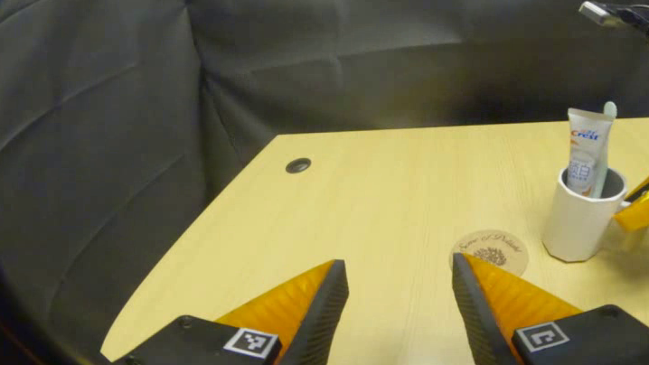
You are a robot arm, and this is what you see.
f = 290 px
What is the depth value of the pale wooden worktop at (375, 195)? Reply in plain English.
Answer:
The pale wooden worktop at (375, 195) appears at a camera distance of 18.8 inches.
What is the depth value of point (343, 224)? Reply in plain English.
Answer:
Point (343, 224) appears at a camera distance of 17.3 inches.
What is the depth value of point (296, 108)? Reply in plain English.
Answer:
Point (296, 108) appears at a camera distance of 33.1 inches.
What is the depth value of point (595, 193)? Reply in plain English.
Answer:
Point (595, 193) appears at a camera distance of 8.2 inches.
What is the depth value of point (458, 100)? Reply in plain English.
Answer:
Point (458, 100) appears at a camera distance of 24.3 inches.
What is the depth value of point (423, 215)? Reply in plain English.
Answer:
Point (423, 215) appears at a camera distance of 15.9 inches.
